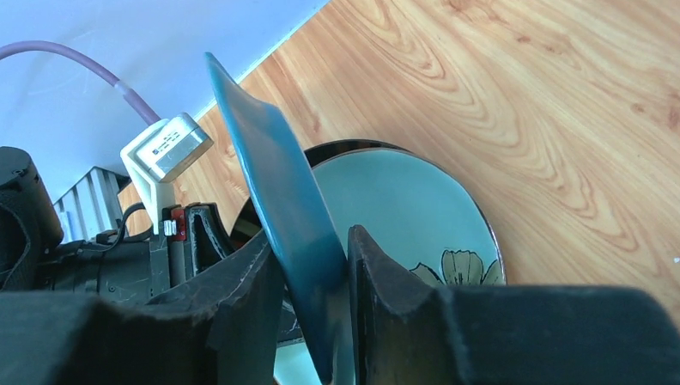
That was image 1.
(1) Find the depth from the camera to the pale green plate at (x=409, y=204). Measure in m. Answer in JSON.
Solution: {"estimate_m": 0.273}
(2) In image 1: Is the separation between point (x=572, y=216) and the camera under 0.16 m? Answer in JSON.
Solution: {"estimate": false}
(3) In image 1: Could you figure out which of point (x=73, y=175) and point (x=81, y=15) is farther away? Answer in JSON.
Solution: {"estimate": "point (x=73, y=175)"}
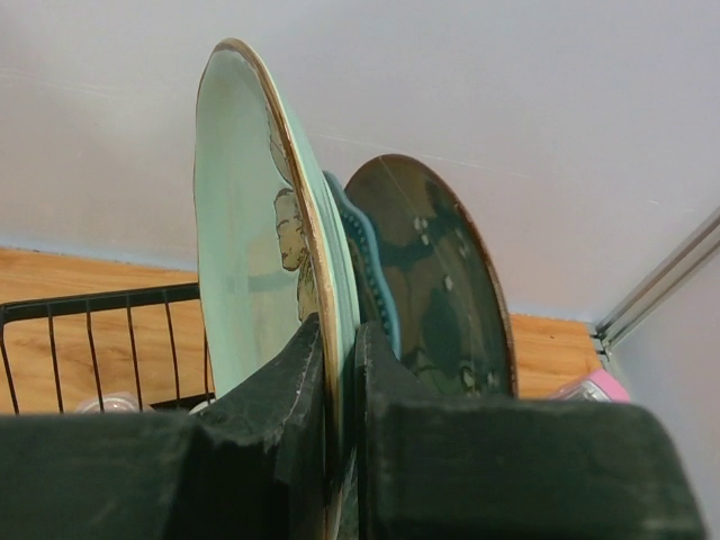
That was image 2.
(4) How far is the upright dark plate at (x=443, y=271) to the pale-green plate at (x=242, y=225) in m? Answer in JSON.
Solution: {"estimate_m": 0.098}
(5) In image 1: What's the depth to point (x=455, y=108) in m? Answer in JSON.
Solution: {"estimate_m": 0.306}
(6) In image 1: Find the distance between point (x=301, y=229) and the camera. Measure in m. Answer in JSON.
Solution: {"estimate_m": 0.118}
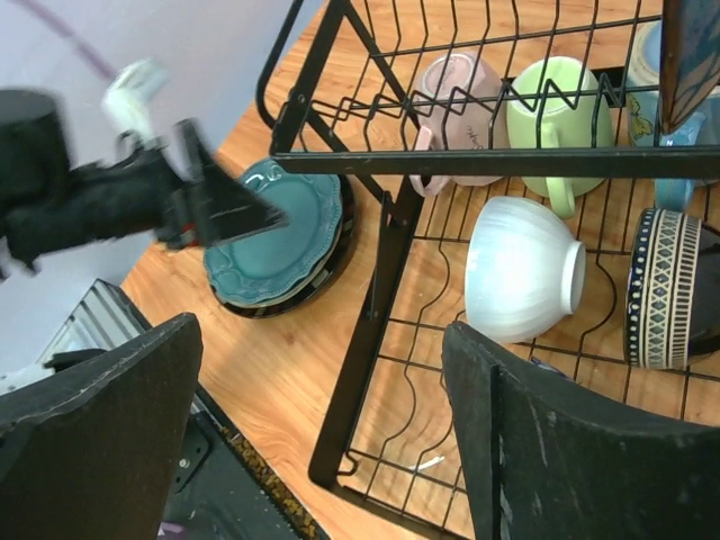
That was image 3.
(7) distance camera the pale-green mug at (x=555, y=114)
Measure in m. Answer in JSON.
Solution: {"estimate_m": 0.359}
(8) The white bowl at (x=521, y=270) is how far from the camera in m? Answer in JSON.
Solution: {"estimate_m": 0.338}
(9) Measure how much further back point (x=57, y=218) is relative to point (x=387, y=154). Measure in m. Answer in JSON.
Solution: {"estimate_m": 0.080}
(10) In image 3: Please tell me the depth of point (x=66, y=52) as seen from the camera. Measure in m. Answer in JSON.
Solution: {"estimate_m": 0.619}
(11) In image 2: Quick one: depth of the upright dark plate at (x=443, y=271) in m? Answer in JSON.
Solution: {"estimate_m": 0.206}
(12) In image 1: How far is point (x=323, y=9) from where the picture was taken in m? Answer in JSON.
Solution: {"estimate_m": 0.387}
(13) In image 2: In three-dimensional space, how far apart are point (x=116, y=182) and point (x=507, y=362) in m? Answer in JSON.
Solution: {"estimate_m": 0.514}
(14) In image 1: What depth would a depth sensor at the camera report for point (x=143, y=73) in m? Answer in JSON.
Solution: {"estimate_m": 0.400}
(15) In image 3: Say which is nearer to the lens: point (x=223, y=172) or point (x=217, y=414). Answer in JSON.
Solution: {"estimate": "point (x=223, y=172)"}
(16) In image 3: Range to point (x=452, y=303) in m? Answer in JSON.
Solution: {"estimate_m": 0.479}
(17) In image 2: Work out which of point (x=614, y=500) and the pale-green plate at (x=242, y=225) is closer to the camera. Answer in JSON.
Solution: {"estimate": "point (x=614, y=500)"}
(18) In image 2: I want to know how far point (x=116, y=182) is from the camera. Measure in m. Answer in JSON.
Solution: {"estimate_m": 0.551}
